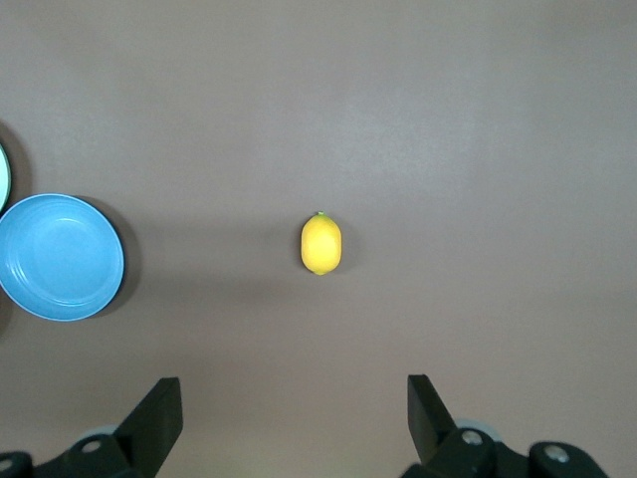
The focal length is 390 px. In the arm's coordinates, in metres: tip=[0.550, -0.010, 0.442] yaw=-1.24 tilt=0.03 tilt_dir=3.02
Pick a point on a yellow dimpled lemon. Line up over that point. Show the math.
Yellow dimpled lemon: at (321, 233)
Spot straight below the gripper: (314, 243)
Offset right in the image ≈ 0.011 m
Offset up in the image ≈ 0.014 m
Image right, in the arm's axes = (cos(yaw), sin(yaw)) = (cos(-1.24), sin(-1.24)) = (0.325, -0.946)
Image up, in the arm's axes = (-sin(yaw), cos(yaw)) = (0.946, 0.325)
Move = offset right × image right + offset up × image up = 0.011 × (0.325, -0.946) + 0.014 × (0.946, 0.325) = (0.017, -0.006) m
Target = tip + move = (0.550, -0.010) + (0.017, -0.006) = (0.567, -0.016) m
Length of the move = √(0.017² + (-0.006)²) = 0.018 m
Already lined up (within 0.02 m)? 0.018 < 0.02, so yes
